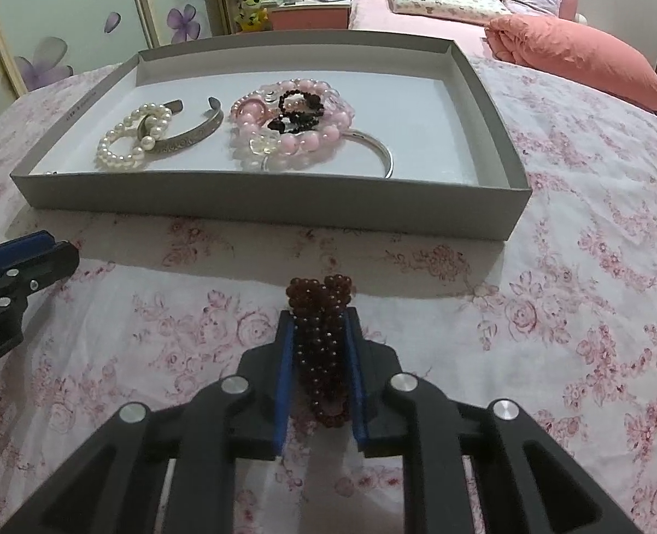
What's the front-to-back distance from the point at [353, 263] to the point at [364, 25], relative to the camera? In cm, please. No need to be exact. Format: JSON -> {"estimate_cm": 100}
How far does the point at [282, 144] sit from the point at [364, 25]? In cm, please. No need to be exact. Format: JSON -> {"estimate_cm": 137}
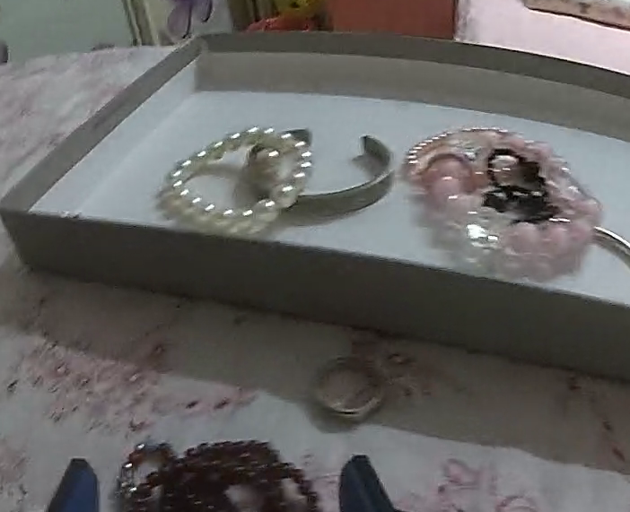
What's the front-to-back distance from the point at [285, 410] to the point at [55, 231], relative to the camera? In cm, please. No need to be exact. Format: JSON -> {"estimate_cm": 3}
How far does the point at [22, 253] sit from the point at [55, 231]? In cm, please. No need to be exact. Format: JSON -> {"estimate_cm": 3}
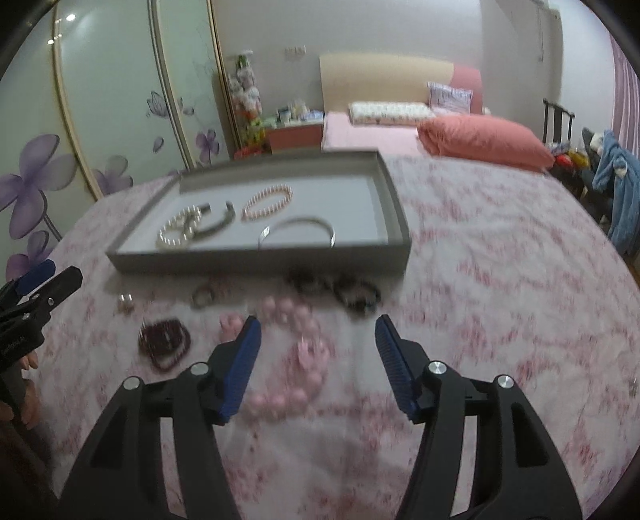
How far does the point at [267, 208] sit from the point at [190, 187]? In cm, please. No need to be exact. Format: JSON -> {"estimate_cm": 17}
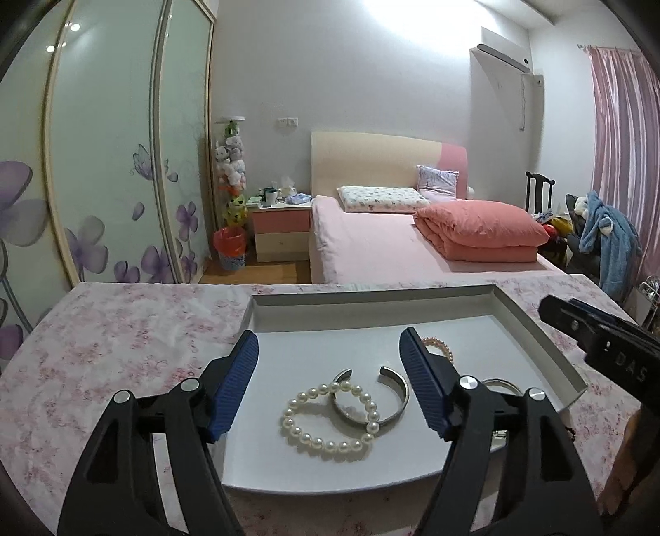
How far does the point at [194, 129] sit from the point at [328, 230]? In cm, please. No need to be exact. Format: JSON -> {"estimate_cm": 129}
